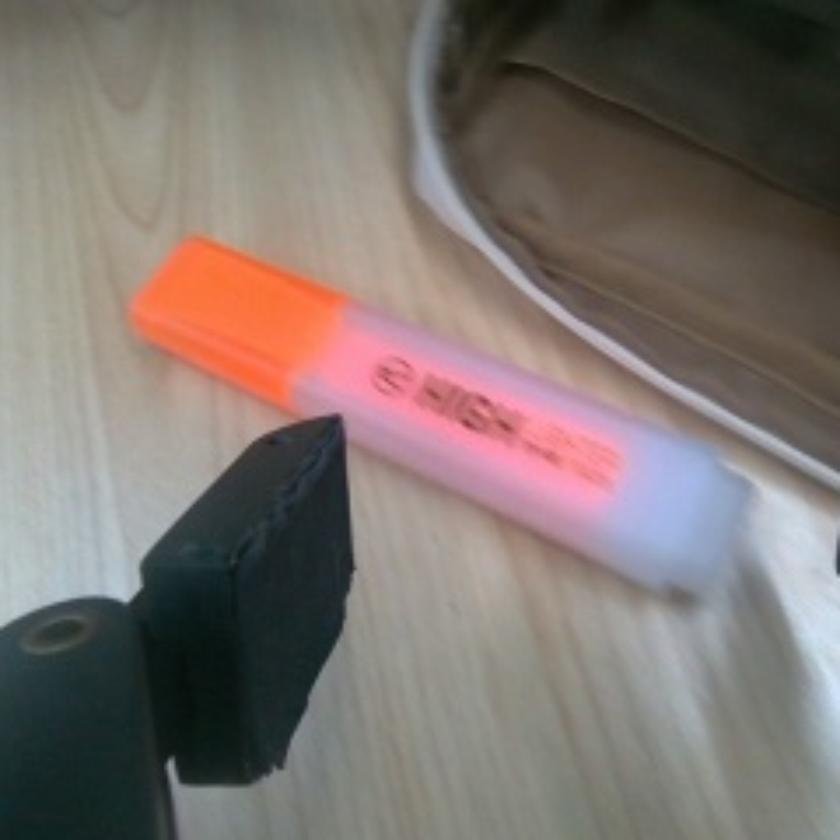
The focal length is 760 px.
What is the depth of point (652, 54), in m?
0.162
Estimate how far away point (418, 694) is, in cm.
12.6
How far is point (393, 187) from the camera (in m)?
0.171
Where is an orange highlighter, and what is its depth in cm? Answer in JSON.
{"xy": [446, 418], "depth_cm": 13.2}
